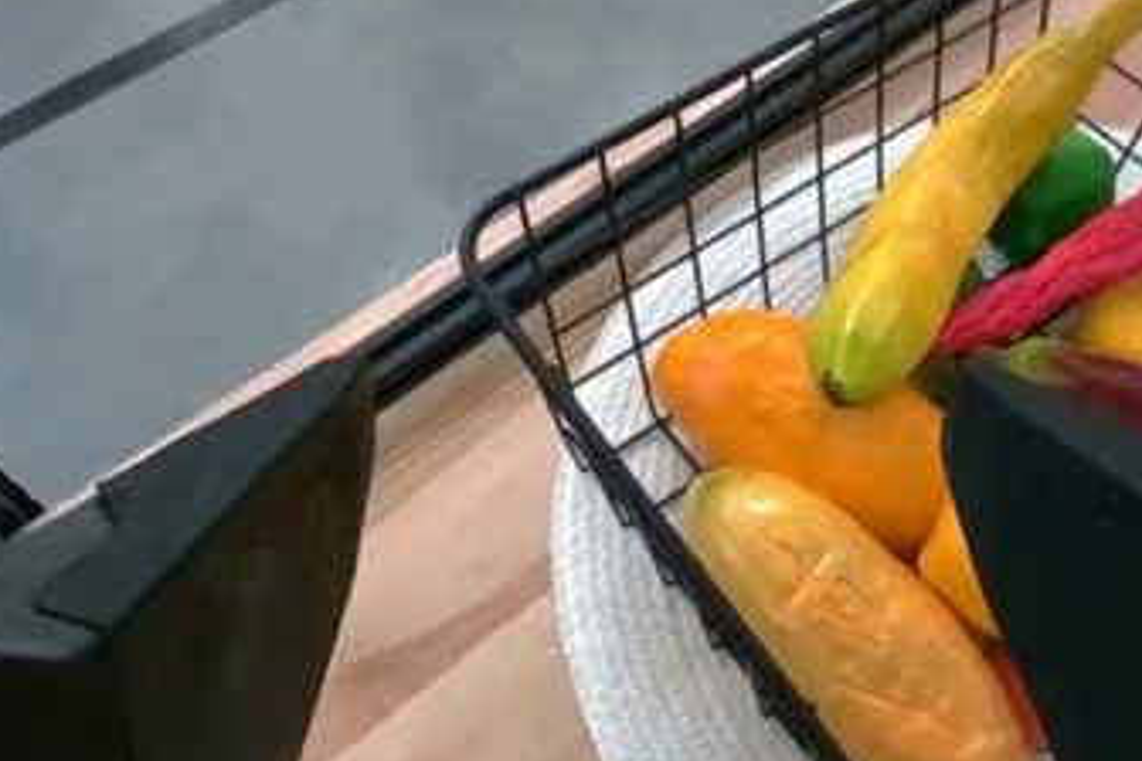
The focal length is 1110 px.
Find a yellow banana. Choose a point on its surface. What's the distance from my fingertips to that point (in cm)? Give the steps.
Where the fingertips would meet: pixel (683, 416), depth: about 11.0 cm
Yellow banana: pixel (977, 188), depth: about 37.7 cm
Ahead = object depth - fingertip depth = 37.7 - 11.0 = 26.7 cm
Right of the fingertips: about 12.6 cm
Down from the fingertips: about -3.1 cm
Distance = sqrt(ahead^2 + right^2 + down^2) = sqrt(26.7^2 + 12.6^2 + (-3.1)^2) = 29.7 cm
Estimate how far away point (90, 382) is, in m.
1.48
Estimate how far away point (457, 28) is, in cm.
186.7
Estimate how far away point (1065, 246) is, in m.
0.38
